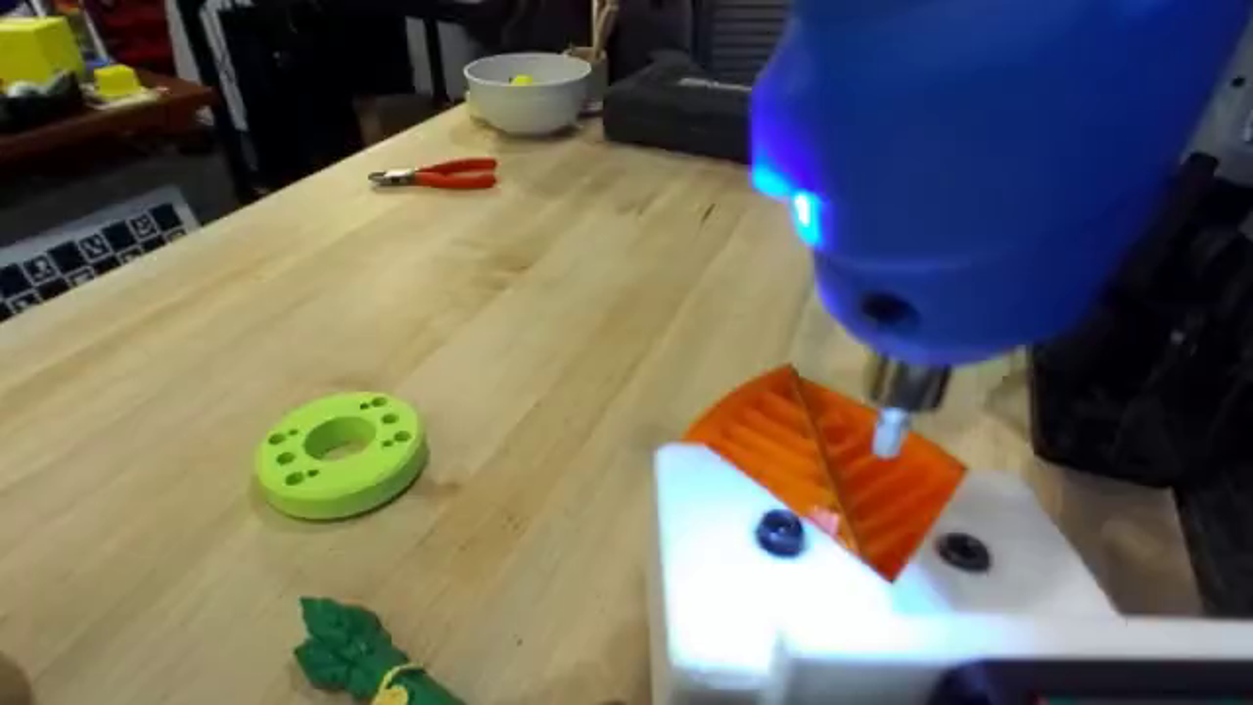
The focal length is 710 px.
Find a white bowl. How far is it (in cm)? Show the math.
Location: (533, 108)
Edges: (468, 94), (586, 94)
Apparent size = 586 - 468 = 118 px
True size ~ 13.8 cm
Distance from the camera = focal length * true size / apparent size = 710 * 13.8 / 118 = 83.0 cm
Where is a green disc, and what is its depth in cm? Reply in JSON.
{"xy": [341, 453], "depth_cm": 40.9}
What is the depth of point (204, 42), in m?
2.236
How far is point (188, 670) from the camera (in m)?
0.306
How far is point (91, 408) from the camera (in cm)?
44.9
